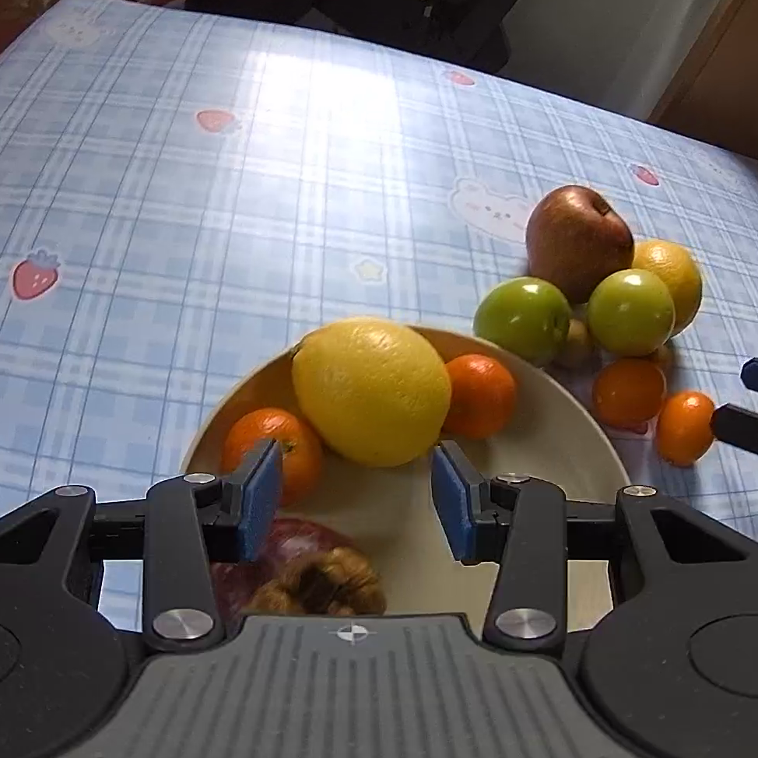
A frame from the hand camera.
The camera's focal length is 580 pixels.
How wide does the lemon at (372, 386) measure in centimetres? Format: JSON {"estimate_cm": 5.5}
gripper aperture needed for the apple at (523, 316) in centimetres? Format: JSON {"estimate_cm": 4.4}
Guess how far the cream plate is from the lens. [centimetres] Format: JSON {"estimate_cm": 25.8}
I want to know how far the lemon at (372, 386) is from the camera. [centimetres] Format: JSON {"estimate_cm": 20.8}
